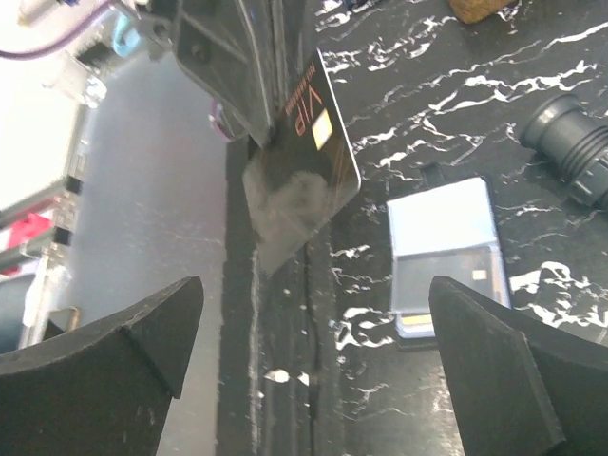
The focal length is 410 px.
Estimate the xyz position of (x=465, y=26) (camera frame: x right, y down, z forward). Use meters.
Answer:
(0.183, -0.228, 0.457)

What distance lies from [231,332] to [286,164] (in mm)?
365

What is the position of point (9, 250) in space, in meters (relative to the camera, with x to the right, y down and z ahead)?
(-0.578, 0.044, 0.827)

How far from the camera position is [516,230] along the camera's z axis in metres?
0.354

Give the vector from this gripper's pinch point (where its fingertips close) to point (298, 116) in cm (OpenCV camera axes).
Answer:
(-0.6, -6.1, 0.2)

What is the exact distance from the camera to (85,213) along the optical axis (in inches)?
30.31

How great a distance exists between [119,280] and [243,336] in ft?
0.905

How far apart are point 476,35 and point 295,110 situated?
389mm

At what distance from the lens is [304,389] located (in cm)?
41.6

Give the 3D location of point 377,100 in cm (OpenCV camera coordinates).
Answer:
(8.8, -15.2, 48.8)

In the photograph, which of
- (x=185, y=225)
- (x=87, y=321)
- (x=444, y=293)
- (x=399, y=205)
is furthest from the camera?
(x=87, y=321)

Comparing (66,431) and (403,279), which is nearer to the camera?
(66,431)

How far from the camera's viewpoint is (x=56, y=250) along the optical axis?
2.503 ft

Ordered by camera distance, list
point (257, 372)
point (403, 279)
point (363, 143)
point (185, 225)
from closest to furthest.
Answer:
point (403, 279)
point (257, 372)
point (363, 143)
point (185, 225)

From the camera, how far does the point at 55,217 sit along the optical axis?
817mm

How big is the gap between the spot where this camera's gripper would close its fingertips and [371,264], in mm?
279

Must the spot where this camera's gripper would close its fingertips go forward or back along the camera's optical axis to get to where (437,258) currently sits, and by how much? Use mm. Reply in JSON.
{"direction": "forward", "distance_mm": 222}

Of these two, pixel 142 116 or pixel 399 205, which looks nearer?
pixel 399 205

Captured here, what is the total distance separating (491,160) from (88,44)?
940 mm

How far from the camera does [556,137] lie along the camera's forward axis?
31.7cm

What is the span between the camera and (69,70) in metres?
0.939

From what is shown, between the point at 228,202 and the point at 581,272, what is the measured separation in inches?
16.34

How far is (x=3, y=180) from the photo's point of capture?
103.8 cm

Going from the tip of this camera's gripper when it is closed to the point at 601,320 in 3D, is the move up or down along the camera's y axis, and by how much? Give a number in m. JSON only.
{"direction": "down", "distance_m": 0.049}

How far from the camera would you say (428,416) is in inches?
13.42

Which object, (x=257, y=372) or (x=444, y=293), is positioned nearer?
(x=444, y=293)
